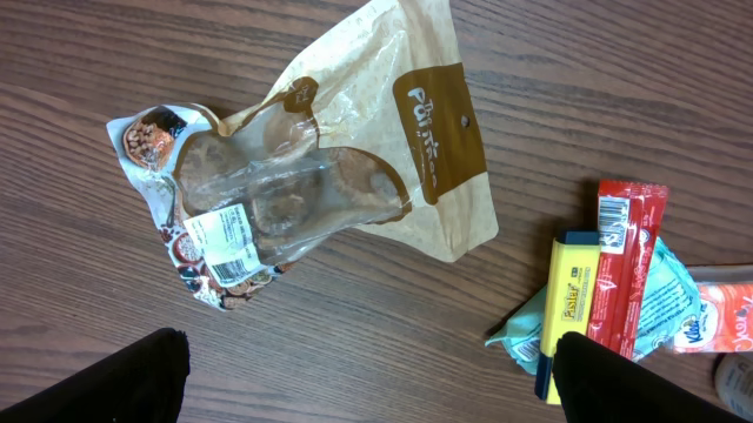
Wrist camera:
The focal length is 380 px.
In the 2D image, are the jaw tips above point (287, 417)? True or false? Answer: True.
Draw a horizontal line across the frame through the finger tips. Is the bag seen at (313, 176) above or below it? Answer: Above.
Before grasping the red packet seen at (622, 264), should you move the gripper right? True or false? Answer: True.
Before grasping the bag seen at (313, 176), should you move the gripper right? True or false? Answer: False.
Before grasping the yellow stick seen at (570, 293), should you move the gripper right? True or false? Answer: True.
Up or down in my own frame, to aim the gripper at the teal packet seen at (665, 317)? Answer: down
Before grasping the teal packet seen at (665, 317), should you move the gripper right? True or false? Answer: True.
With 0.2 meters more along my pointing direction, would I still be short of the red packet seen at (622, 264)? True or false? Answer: False.
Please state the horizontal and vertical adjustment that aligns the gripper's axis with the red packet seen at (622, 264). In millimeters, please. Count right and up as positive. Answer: [144, -49]
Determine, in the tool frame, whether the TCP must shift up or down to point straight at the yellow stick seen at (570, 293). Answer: down
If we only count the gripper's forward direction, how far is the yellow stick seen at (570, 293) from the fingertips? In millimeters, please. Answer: 112
